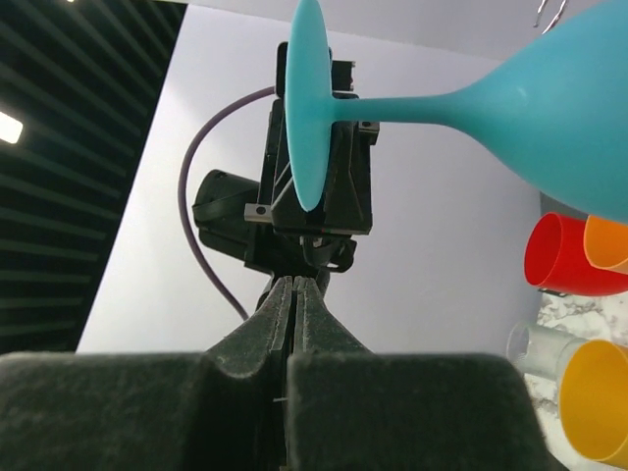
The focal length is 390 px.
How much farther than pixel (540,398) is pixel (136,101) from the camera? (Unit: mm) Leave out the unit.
2217
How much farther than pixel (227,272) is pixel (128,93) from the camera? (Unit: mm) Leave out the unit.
1938
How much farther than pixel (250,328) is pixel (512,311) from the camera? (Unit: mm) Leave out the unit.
687
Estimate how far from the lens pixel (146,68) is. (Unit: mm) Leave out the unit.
2885
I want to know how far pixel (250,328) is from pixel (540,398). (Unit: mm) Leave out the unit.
721
